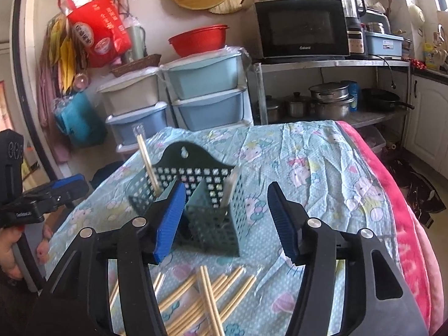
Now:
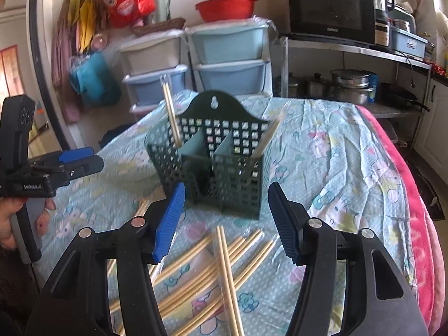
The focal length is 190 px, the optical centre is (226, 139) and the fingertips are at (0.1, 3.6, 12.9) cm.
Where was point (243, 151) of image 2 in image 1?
[218, 194]
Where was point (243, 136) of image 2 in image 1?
[215, 182]
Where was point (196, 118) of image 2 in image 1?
[170, 167]
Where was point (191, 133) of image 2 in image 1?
[168, 180]
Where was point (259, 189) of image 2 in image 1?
[234, 232]
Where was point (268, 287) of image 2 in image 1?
[252, 318]
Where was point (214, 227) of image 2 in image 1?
[198, 267]
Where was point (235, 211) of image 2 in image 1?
[217, 251]
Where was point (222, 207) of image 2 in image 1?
[204, 248]
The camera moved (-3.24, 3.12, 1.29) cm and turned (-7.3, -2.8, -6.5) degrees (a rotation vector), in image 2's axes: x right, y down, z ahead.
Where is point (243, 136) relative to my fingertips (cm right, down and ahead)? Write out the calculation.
Same point in image 1: (215, 182)
Lens distortion: small
Corrected for the turn = (215, 182) rotated by (7.3, 2.8, 6.5) degrees = (221, 156)
Parallax in x = 221 − 243 = -22 px
Pixels from centre = 221 − 226 = -5 px
Depth = (focal length × move right − pixels from centre × move ahead) ÷ parallax = (190 × (-3.24) − (-5) × 1.29) ÷ (-22) = (-615.6 − (-6.45)) ÷ (-22) = -609.15 ÷ (-22) = 27.7 cm
Right of the camera = (x − centre x) × depth ÷ focal length = (243 − 226) × 27.7 ÷ 190 = 2.5 cm
Down from the camera = (y − centre y) × depth ÷ focal length = (136 − 139) × 27.7 ÷ 190 = -0.4 cm
From the fingertips = (right, down, depth) − fingertips = (2.5, -0.4, 27.7) − (0.1, 3.6, 12.9) = (2.4, -4.0, 14.8) cm
Is that point where the fingertips would close? no
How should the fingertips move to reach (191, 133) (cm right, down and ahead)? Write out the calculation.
Same point in image 1: (168, 180)
Lens distortion: too large to triangulate
Depth by eye ≈ 31.5 cm
Right of the camera = (x − centre x) × depth ÷ focal length = (191 − 226) × 31.5 ÷ 190 = -5.8 cm
Down from the camera = (y − centre y) × depth ÷ focal length = (133 − 139) × 31.5 ÷ 190 = -1.0 cm
From the fingertips = (right, down, depth) − fingertips = (-5.8, -1.0, 31.5) − (0.1, 3.6, 12.9) = (-5.9, -4.6, 18.6) cm
Is that point where the fingertips would close? no
